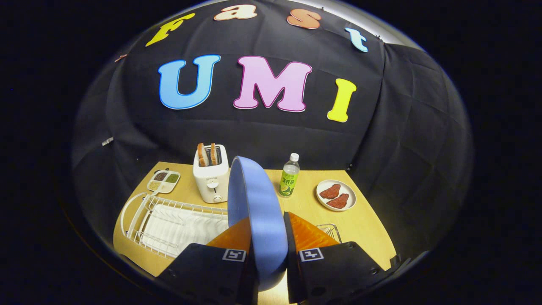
distance camera the light wooden table at 364,224

41.1 cm

Need the farther of the small white divided dish at 164,181 and the white toaster at 210,177 from the camera.

the small white divided dish

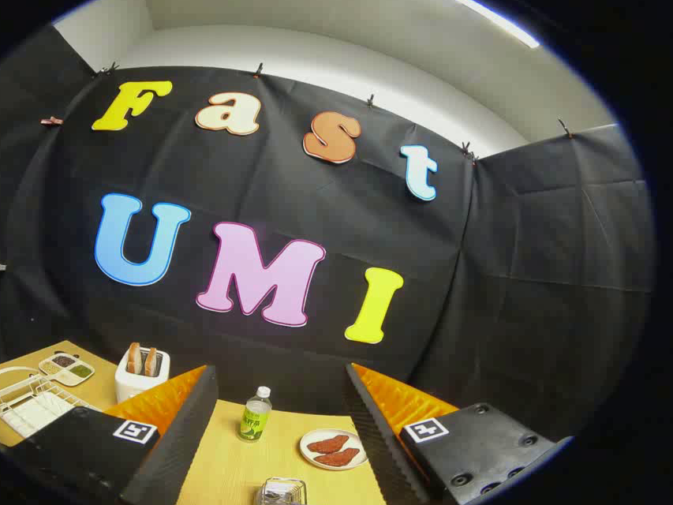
distance camera the plate at 333,449

47.6 cm

Need the farther of the spot at 330,100 and the white toaster at 141,372 from the camera.

the spot at 330,100

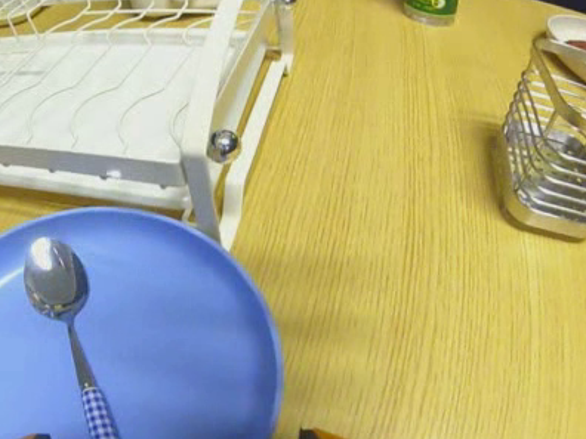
distance camera the white dish rack at 64,90

37.4 cm

Need the farther of the spoon at 85,373 and the wooden table at 478,334 from the camera.

the wooden table

